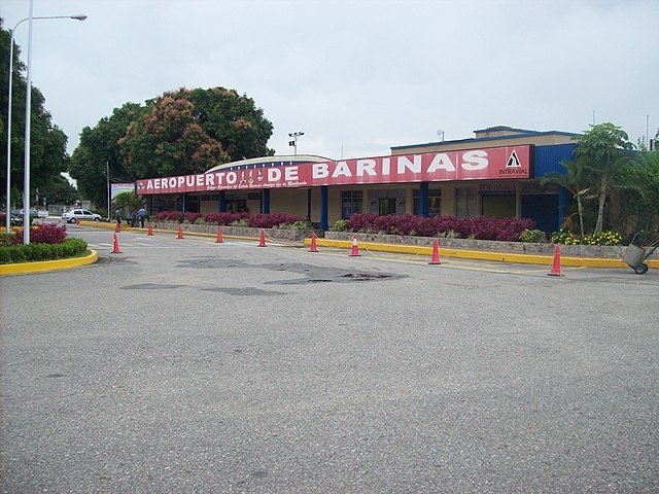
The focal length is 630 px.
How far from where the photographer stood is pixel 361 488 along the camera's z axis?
383cm

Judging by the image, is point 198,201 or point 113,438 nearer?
point 113,438

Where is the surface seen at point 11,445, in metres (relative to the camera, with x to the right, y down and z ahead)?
(-2.26, 1.41, 4.47)

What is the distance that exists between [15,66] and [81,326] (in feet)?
91.8

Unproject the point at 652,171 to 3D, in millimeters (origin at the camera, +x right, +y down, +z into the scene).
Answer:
(10319, -2419, 20078)

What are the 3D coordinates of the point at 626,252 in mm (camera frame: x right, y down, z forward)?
(8085, 154, 17094)

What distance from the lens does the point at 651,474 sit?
160 inches

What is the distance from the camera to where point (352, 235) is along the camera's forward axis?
2880 centimetres

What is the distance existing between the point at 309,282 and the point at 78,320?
19.5 feet

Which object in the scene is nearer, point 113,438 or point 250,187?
point 113,438

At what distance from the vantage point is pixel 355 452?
437 cm

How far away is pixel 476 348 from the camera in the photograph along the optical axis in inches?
297

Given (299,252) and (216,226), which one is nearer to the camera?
(299,252)

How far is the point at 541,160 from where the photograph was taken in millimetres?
22906

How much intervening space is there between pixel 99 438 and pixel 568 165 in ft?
64.3

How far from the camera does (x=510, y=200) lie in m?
28.0

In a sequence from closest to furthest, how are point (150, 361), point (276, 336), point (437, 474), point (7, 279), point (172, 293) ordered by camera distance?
point (437, 474), point (150, 361), point (276, 336), point (172, 293), point (7, 279)

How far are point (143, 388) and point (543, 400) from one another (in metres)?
3.62

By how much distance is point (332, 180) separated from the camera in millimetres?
32094

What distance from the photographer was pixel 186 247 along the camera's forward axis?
26.1 meters

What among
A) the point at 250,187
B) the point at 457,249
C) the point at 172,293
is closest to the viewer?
the point at 172,293

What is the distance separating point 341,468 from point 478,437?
116cm

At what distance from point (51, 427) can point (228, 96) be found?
2275 inches
